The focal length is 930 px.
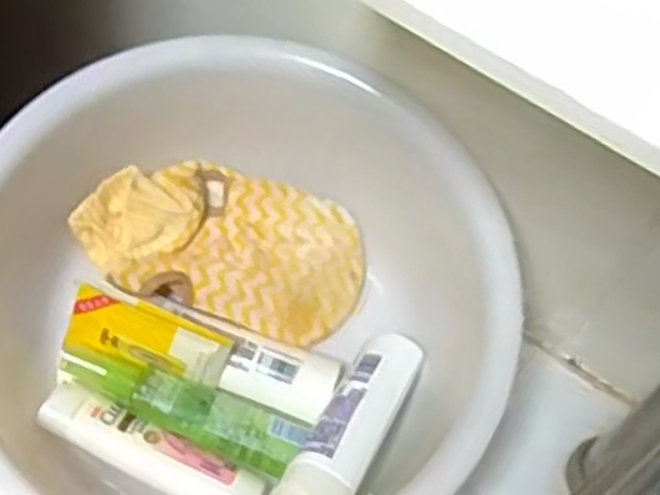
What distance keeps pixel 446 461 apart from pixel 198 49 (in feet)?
0.901

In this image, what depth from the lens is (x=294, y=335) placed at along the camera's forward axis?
0.588m

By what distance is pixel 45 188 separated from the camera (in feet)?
1.947

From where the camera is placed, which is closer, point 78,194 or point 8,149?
point 8,149

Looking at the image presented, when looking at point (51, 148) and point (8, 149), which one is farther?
point (51, 148)

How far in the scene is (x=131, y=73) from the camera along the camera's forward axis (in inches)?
21.46

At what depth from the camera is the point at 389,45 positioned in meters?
0.551

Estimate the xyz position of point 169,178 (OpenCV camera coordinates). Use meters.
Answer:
(-0.106, -0.046, 0.603)

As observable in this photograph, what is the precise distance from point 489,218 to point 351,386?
4.88 inches

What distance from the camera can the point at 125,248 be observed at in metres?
0.583

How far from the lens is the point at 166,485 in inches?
20.62

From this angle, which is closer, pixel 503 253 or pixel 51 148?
pixel 503 253

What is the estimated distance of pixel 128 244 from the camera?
58.6 cm

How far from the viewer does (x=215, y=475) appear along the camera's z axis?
530 millimetres

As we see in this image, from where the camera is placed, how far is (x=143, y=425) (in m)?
0.532

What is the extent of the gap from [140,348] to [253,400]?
0.075 meters

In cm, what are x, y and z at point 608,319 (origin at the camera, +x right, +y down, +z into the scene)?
(17.4, 4.6, 60.3)

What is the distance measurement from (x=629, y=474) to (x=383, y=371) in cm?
15.0

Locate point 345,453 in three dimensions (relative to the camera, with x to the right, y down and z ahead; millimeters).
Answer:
(8, 112, 503)

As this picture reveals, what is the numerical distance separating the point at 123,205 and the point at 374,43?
0.187 meters

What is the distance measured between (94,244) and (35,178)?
64mm
